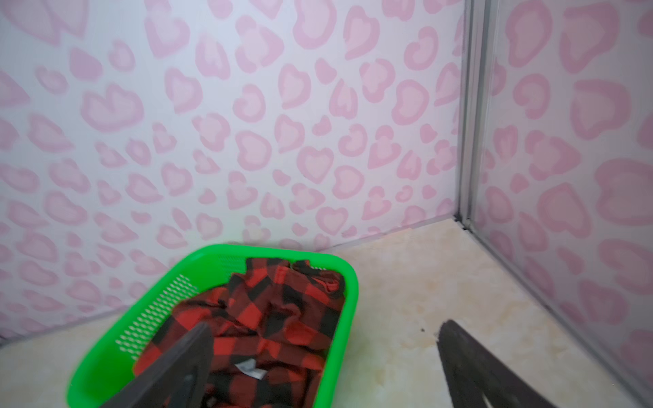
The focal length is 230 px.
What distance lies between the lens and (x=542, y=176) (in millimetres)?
336

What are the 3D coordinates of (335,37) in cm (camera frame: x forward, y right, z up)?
(36.1, 1.8, 24.8)

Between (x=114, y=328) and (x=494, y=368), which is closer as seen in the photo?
(x=494, y=368)

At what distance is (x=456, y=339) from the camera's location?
0.08m

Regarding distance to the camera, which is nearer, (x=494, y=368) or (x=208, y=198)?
(x=494, y=368)

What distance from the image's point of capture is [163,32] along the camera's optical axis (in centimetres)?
34.1

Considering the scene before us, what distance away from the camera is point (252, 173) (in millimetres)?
452

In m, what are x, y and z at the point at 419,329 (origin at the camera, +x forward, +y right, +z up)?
(0.335, 0.140, -0.171)

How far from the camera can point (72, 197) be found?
437 millimetres

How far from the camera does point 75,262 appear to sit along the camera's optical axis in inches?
19.77

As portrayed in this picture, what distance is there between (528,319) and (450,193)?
0.874ft

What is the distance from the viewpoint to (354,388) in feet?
0.99

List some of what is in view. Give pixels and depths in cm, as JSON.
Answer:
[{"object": "red-and-black checked long sleeve shirt", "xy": [275, 317], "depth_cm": 33.5}, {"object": "green basket", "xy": [353, 289], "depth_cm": 30.8}]

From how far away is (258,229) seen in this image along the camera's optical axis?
513 millimetres

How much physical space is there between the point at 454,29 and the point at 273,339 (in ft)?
1.72

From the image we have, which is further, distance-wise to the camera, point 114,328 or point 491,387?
point 114,328

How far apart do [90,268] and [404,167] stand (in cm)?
72.5

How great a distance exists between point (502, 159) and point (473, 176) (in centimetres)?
7.0
